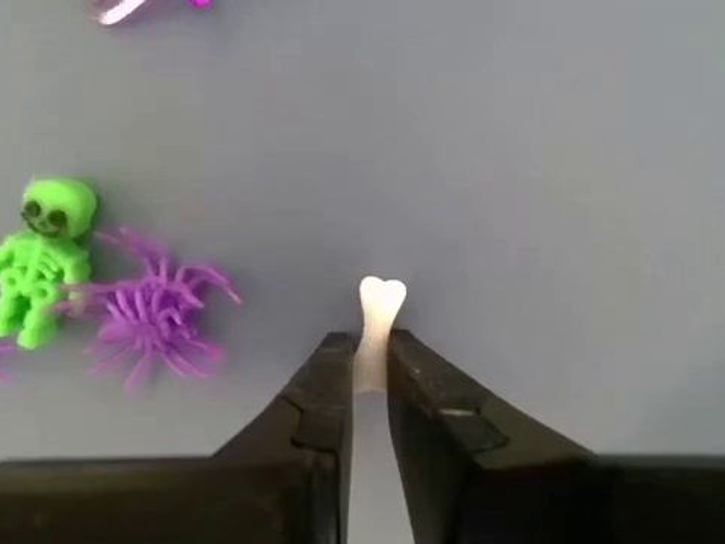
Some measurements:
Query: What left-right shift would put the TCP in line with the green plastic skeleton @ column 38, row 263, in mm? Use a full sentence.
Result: The TCP must translate sideways to align with the green plastic skeleton @ column 38, row 263, by 65 mm left.
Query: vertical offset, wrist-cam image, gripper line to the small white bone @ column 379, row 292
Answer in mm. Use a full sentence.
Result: Viewed through the wrist-mounted camera, the small white bone @ column 379, row 292 is displaced vertically from the gripper's boresight by 15 mm up.
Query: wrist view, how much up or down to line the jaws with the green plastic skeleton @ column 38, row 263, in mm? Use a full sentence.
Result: Seen from the wrist camera, the green plastic skeleton @ column 38, row 263 sits off the gripper axis vertically, at 24 mm up.
